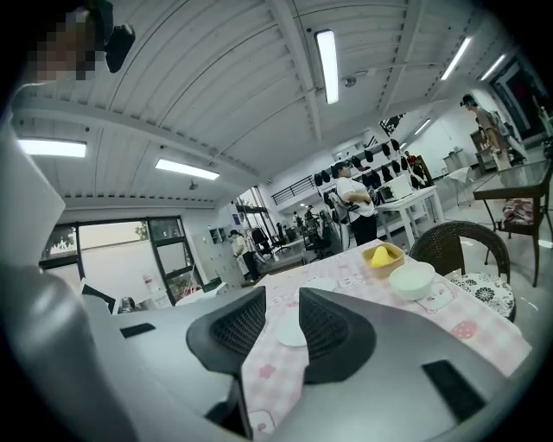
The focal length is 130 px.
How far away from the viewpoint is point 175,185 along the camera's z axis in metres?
2.518

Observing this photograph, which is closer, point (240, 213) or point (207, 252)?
point (207, 252)

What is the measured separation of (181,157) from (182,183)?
0.980 m

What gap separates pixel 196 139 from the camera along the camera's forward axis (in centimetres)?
173.3

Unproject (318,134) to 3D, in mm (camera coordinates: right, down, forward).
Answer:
(922, -2164, 2707)

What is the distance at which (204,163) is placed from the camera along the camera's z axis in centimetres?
225.0

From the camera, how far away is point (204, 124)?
155.3cm

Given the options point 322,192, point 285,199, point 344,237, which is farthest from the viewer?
point 285,199

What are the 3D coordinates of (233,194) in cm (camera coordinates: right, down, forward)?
(-148.8, -95.5, 402.5)

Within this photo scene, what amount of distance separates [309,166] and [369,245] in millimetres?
4148

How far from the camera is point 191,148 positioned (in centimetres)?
167.0

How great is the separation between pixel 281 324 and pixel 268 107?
264.0cm

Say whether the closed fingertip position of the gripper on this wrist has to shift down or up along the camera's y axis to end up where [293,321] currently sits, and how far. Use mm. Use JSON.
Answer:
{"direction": "down", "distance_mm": 211}

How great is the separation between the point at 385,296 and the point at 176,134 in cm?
265.9

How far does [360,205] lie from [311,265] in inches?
47.49

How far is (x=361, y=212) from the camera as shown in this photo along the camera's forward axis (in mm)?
1476

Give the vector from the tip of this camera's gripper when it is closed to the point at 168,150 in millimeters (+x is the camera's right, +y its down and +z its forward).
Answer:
(-1796, -1252, 1468)

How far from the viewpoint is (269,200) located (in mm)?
4694

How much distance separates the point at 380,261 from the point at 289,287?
389 mm

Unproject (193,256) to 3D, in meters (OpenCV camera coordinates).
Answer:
(-2.325, 0.883, 3.114)

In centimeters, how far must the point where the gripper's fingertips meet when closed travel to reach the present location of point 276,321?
34.1

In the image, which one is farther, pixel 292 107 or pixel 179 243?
pixel 179 243

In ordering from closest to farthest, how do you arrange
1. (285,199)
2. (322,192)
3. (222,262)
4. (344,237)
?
(344,237)
(322,192)
(222,262)
(285,199)

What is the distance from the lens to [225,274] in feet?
10.341

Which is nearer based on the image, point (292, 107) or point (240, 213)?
point (292, 107)

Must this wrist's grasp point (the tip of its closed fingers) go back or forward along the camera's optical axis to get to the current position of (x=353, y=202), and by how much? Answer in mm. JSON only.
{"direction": "forward", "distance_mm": 1381}

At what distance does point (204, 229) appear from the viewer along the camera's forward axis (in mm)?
3187
